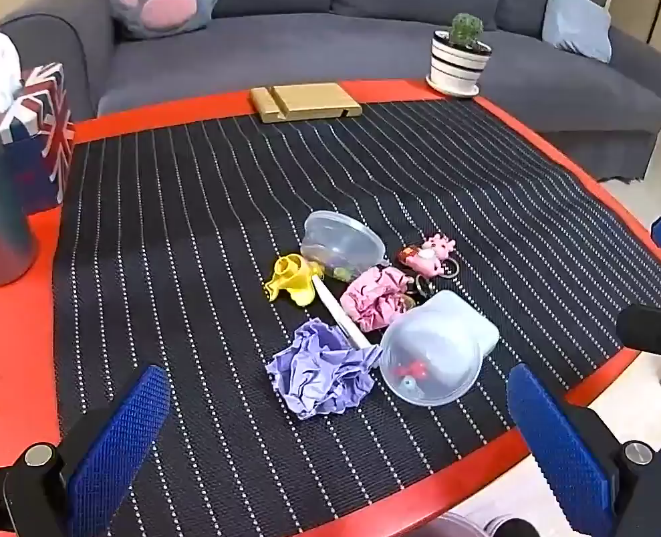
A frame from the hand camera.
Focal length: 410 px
how far away is the spot at [93, 296] from the spot at [269, 76]
A. 0.56 m B. 0.26 m C. 0.06 m D. 0.12 m
=> A
Quick one: the spot at [93, 296] nearer the lens than the spot at [269, 76]?
A. No B. Yes
=> B
the spot at [557, 196] further than 0.59 m from cam
A. Yes B. No
=> B
Who is nearer to the camera, the spot at [407, 293] or the spot at [203, 506]?
A. the spot at [407, 293] B. the spot at [203, 506]
=> B
Let me check the distance from the spot at [557, 196] to the spot at [609, 132].
A. 1.16 m B. 0.60 m
=> A
Can you tell how far the spot at [609, 132] is from the camera?
A. 1.20 m B. 1.76 m
=> A
How far away does the spot at [242, 414] sit from the point where this was shot?
A. 0.81 m B. 0.43 m C. 0.23 m D. 1.53 m
=> C
